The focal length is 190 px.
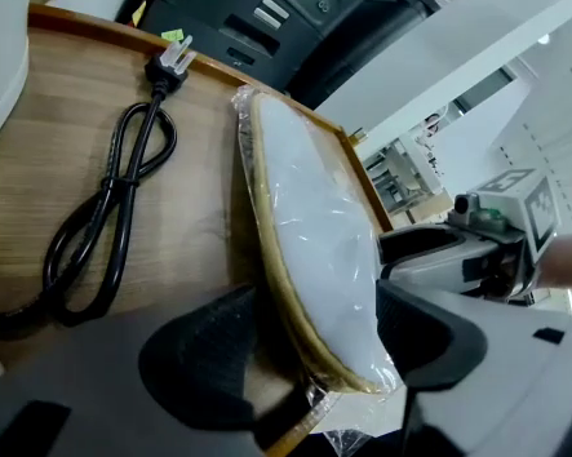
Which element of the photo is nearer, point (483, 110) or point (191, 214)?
point (191, 214)

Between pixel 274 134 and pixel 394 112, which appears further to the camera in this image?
pixel 394 112

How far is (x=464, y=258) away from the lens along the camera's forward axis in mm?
103

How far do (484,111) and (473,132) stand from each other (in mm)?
720

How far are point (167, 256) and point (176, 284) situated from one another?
0.015 meters

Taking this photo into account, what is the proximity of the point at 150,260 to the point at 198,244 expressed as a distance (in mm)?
28

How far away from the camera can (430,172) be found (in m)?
0.607

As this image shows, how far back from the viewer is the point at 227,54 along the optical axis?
459mm

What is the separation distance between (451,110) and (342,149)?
21.117 ft

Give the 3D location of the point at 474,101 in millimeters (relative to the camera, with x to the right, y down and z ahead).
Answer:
(5188, -3386, 3096)

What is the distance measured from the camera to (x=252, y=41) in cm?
44.8

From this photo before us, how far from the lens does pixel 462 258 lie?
4.05 inches

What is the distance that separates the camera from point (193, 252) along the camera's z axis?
0.109 m

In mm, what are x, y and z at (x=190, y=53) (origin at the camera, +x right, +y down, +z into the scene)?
(-75, -121, 102)

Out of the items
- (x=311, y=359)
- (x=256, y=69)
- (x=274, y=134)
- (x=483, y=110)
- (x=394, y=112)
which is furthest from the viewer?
(x=483, y=110)

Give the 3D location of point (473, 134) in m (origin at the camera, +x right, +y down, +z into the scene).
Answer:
(4.797, -2.264, 3.212)

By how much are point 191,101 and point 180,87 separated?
17 mm

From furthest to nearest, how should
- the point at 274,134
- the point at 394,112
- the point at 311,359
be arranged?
1. the point at 394,112
2. the point at 274,134
3. the point at 311,359

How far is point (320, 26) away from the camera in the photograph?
1.421 feet

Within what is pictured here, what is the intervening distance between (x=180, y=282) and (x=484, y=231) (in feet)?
0.742

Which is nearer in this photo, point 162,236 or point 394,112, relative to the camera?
point 162,236

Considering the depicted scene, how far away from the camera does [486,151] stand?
3.088 metres

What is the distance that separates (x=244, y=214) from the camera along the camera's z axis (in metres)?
0.140
